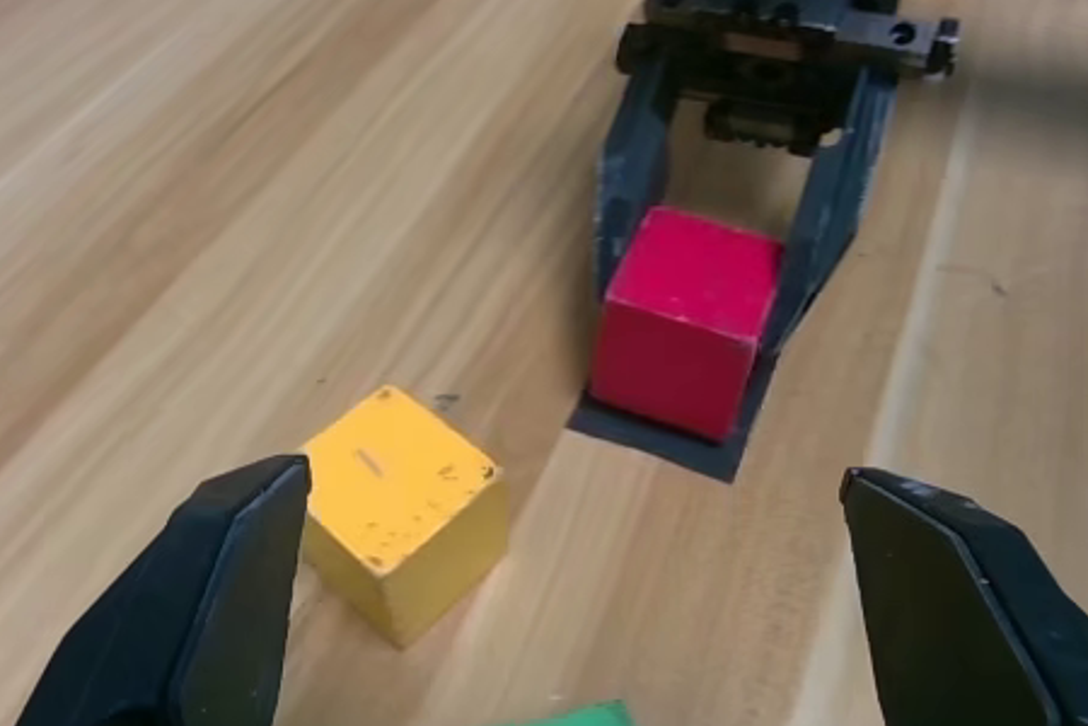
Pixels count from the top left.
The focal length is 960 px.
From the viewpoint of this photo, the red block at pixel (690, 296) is 24 cm away.
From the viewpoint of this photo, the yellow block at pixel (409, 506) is 21 cm away.
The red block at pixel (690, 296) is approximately 4 cm in width.
